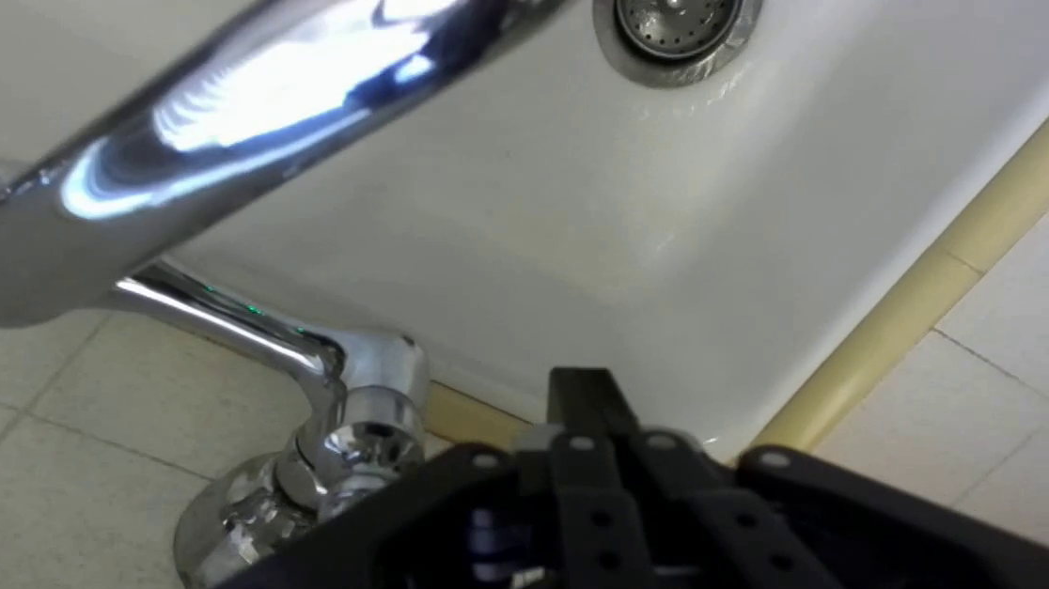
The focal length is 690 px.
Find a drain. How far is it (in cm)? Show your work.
Location: (675, 29)
Opposite edges: (624, 30), (727, 30)
Size in the image = 727 - 624 = 103 px
Physical size ≈ 7.0 cm
Distance from the camera = focal length * physical size / size in the image = 690 * 7.0 / 103 = 46.9 cm
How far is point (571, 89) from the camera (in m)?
0.48
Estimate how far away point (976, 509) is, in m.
0.43
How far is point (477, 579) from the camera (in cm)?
12.3
